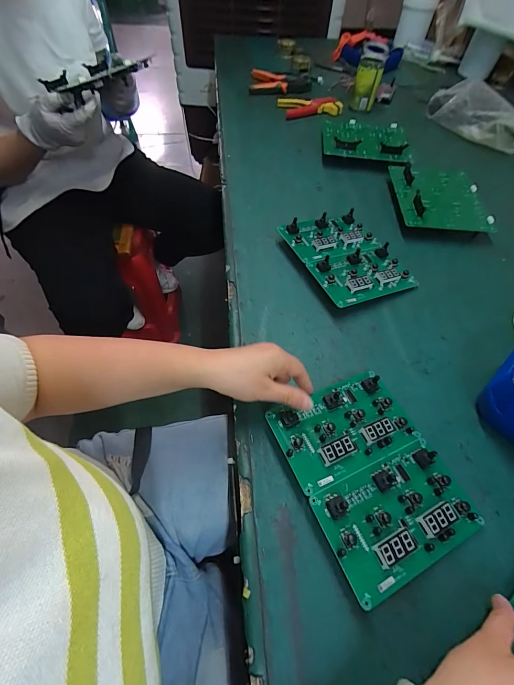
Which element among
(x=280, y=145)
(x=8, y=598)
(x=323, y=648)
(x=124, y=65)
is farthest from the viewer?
(x=280, y=145)

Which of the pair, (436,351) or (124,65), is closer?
(436,351)

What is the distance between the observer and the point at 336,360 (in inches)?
18.07

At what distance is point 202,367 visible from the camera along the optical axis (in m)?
0.33

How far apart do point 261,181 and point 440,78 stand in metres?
0.86

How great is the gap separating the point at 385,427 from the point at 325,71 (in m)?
1.14

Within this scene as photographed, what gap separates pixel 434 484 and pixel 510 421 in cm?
12.2

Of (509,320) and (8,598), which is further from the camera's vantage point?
(509,320)

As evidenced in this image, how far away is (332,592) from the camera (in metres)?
0.31

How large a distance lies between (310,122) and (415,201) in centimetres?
40.1

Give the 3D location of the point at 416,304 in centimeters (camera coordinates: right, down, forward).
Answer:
(25.4, -6.0, 52.1)

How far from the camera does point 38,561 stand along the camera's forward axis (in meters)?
0.18

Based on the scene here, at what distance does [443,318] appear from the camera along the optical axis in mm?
513

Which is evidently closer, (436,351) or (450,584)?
(450,584)

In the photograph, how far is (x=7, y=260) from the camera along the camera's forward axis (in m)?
1.45

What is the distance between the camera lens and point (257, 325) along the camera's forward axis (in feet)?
1.60

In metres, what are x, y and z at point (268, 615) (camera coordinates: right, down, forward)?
(0.010, 0.250, 0.300)

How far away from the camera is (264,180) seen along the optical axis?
68.9cm

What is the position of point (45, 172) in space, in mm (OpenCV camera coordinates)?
(-487, -391, 754)

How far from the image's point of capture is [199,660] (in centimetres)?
38.7

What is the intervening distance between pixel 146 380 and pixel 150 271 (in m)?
0.83

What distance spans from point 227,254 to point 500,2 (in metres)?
1.30

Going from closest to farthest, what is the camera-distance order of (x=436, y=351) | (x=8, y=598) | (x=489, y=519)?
(x=8, y=598) → (x=489, y=519) → (x=436, y=351)
